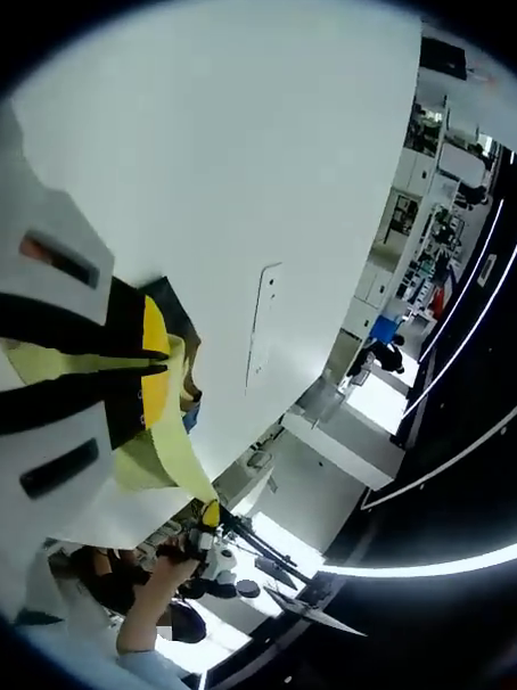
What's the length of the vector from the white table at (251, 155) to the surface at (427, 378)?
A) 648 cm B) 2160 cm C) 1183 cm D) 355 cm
A
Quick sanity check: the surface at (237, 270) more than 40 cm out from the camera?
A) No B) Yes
A
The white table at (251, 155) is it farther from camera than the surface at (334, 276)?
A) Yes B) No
B
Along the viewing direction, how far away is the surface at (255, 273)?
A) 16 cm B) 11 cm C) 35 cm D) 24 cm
C
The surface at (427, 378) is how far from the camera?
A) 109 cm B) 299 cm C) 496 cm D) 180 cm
C
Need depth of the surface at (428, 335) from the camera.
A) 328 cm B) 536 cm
B
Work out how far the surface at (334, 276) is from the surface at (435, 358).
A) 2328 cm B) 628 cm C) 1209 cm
B
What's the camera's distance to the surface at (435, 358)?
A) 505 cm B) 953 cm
A
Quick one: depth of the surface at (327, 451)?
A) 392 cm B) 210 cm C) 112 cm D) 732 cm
A
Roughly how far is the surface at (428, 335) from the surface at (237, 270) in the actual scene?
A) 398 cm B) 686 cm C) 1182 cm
B
